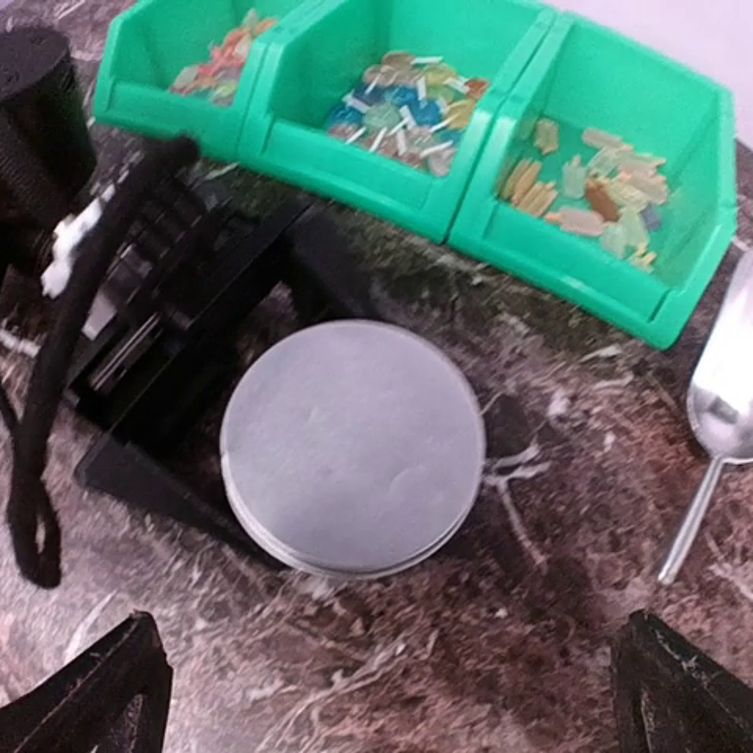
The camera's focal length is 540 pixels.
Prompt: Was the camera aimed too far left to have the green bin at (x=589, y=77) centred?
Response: yes

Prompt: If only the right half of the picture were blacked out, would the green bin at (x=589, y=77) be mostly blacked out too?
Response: yes

